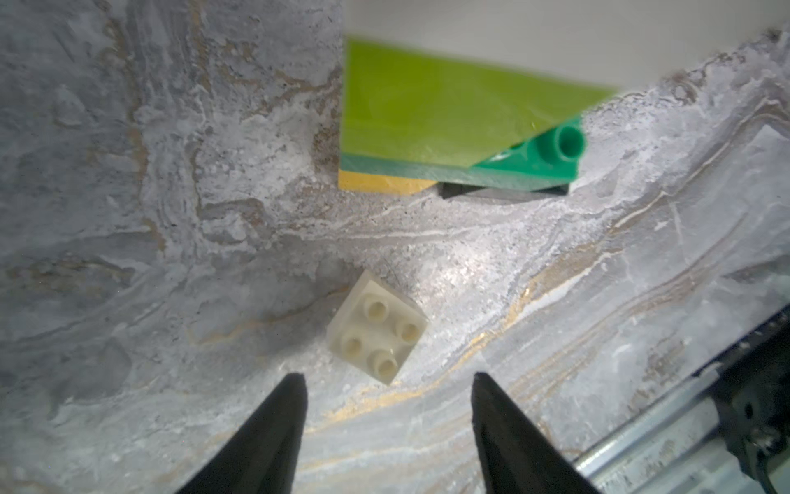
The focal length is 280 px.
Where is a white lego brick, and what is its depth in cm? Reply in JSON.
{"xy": [377, 326], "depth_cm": 11.2}
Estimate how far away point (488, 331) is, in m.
0.148
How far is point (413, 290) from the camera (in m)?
0.136
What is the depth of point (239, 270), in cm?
11.8
